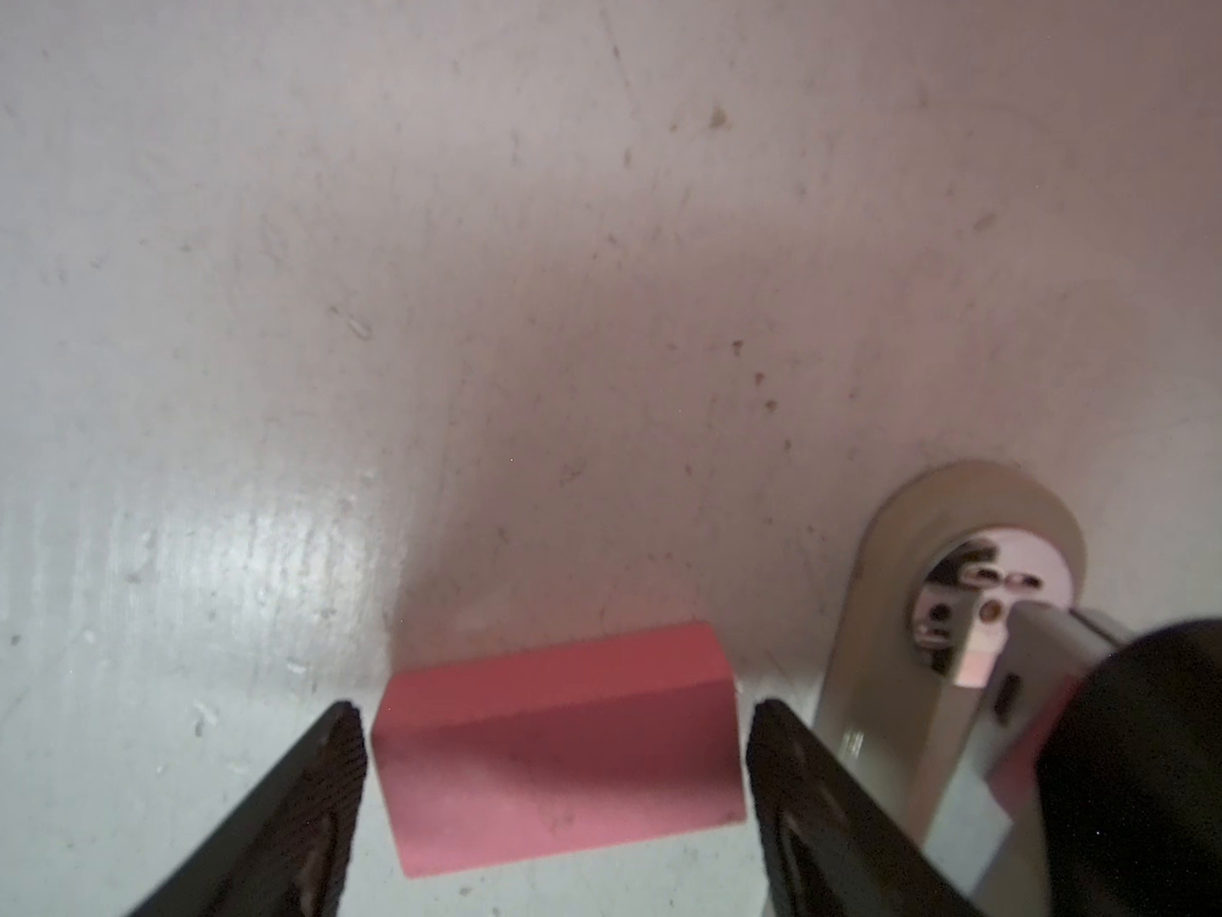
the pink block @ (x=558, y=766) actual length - 6.0 centimeters
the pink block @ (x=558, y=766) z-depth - 9.5 centimeters
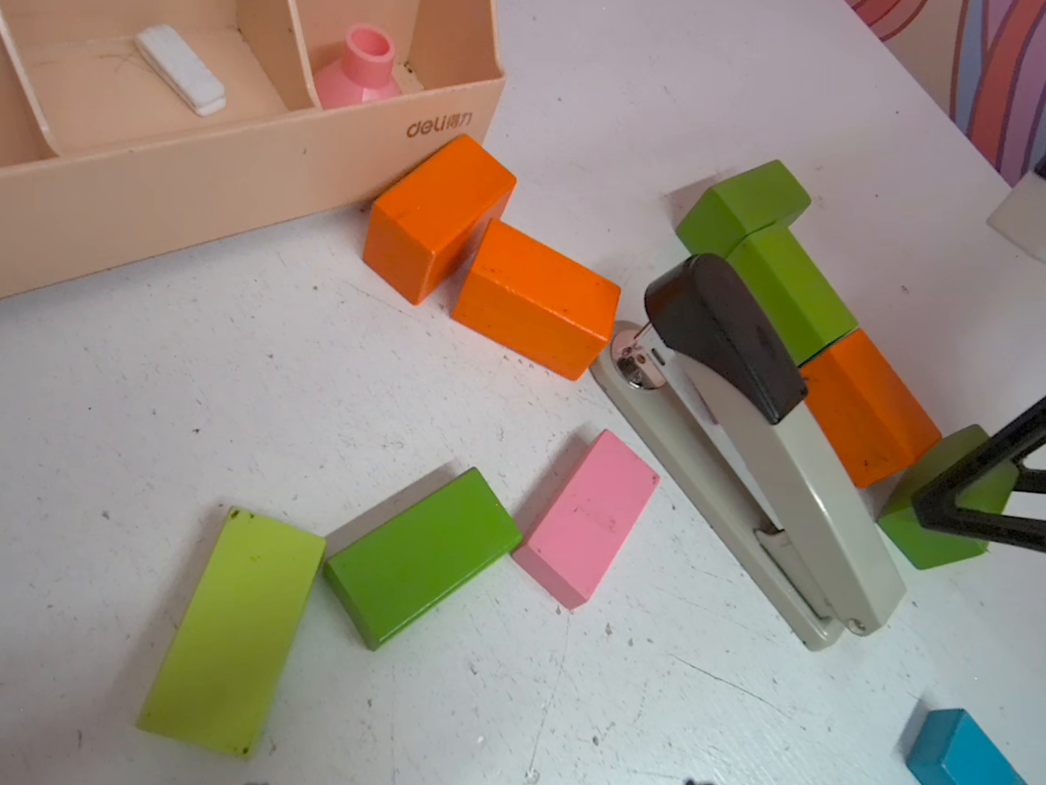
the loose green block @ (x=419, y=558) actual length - 6.0 centimeters
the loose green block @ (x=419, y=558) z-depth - 18.8 centimeters
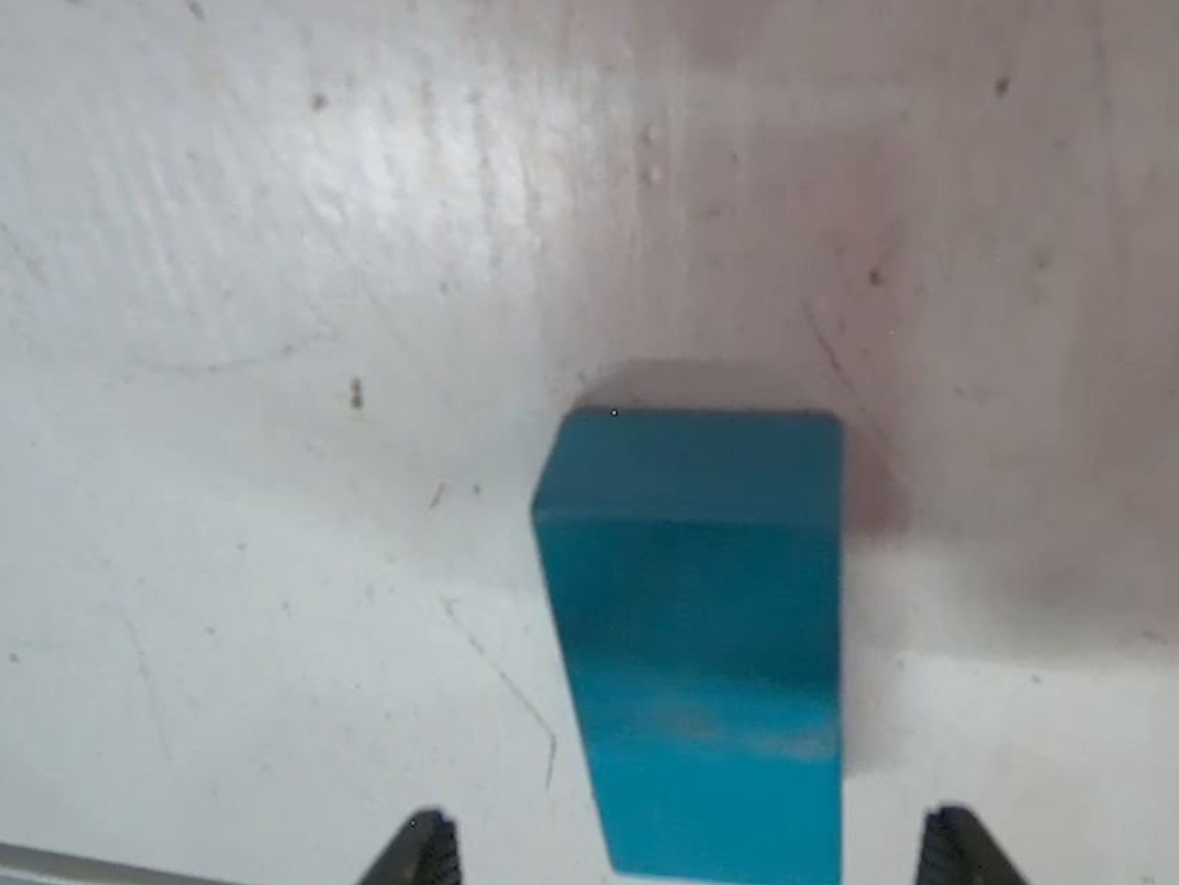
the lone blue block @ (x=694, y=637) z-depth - 9.4 centimeters
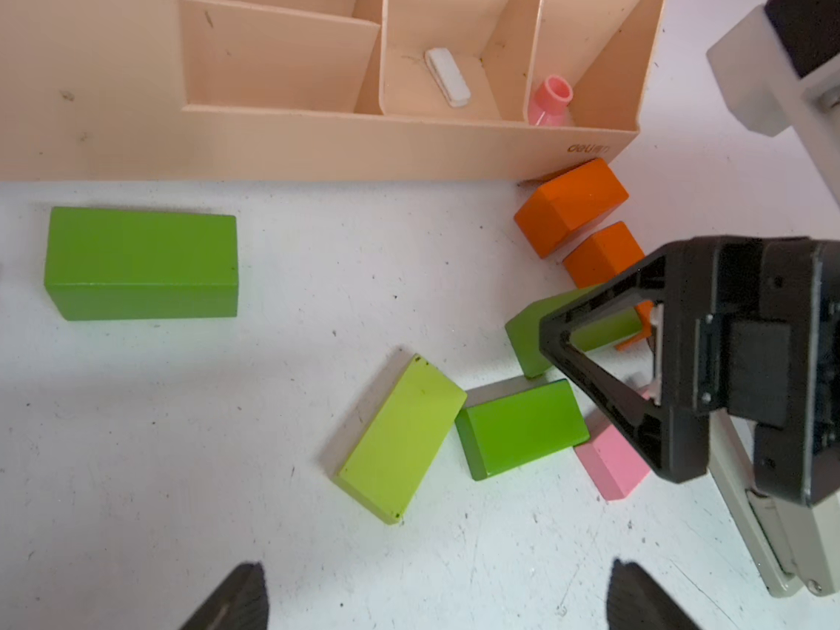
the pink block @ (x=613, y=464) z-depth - 23.5 centimeters
